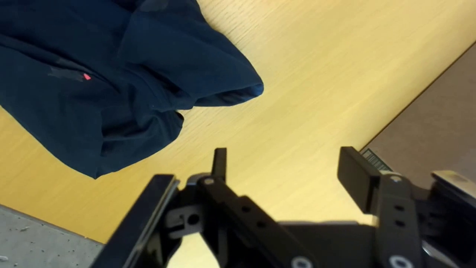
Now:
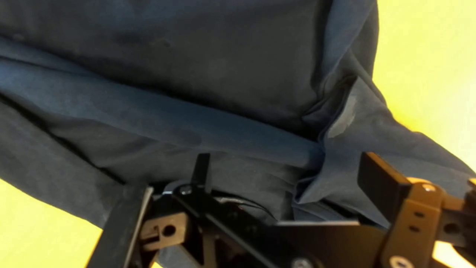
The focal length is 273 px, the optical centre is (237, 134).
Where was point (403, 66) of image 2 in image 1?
out of view
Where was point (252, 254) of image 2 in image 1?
on the gripper
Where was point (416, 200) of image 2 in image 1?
on the gripper
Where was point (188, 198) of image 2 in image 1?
on the gripper
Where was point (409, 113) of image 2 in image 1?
[228, 23]
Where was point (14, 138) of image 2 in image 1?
out of view
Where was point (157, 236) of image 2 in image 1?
on the gripper
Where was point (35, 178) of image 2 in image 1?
out of view
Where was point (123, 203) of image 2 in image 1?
on the gripper
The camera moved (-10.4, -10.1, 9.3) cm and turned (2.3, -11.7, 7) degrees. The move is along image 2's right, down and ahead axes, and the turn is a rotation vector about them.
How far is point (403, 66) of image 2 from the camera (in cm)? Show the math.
In image 1: out of view, so can't triangulate
Depth by eye ≈ 20.5 cm
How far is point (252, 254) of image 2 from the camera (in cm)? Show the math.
In image 1: it moves with the camera, so can't triangulate
Depth by eye ≈ 7.9 cm
